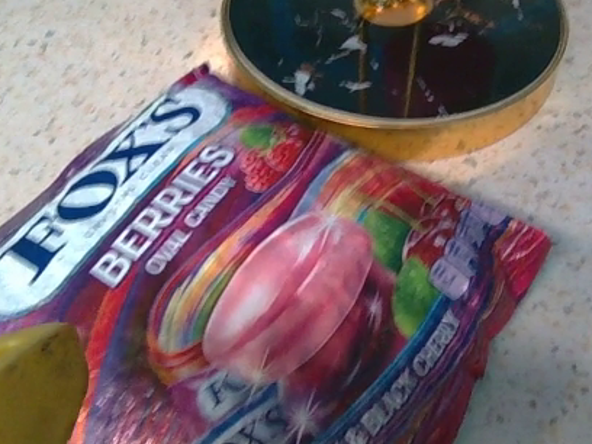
Could you say whether the gold rack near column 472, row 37 or the purple snack packet is closer to the end effector tips? Tell me briefly.
Answer: The purple snack packet — that one's closer.
